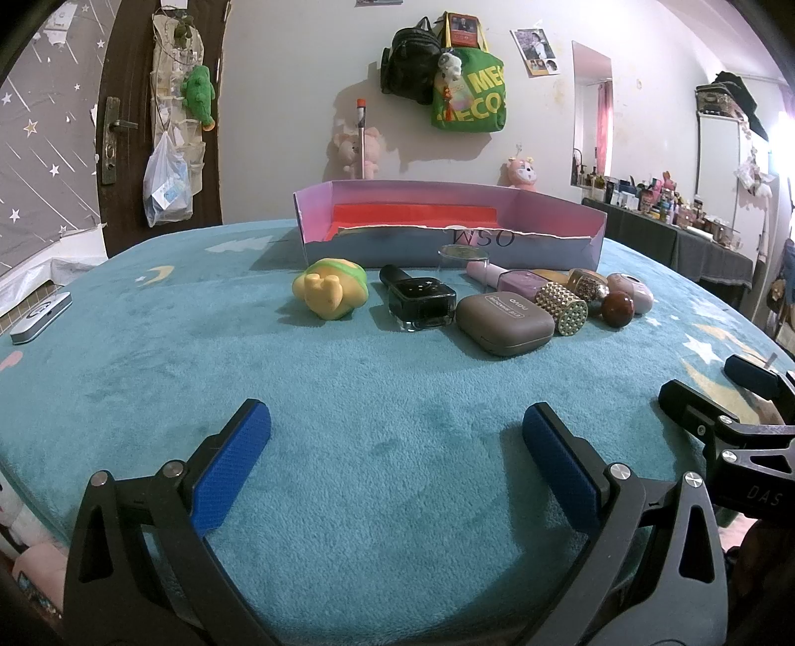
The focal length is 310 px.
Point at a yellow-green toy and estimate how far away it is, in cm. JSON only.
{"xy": [332, 288], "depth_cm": 16.8}
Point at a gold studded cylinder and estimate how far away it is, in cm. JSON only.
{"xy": [570, 310], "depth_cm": 16.4}
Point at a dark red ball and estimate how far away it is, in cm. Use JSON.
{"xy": [616, 306], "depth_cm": 17.4}
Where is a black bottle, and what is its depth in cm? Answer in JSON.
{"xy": [421, 303], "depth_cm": 17.1}
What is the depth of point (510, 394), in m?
0.126
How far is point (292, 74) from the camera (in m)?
0.988
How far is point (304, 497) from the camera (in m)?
0.082
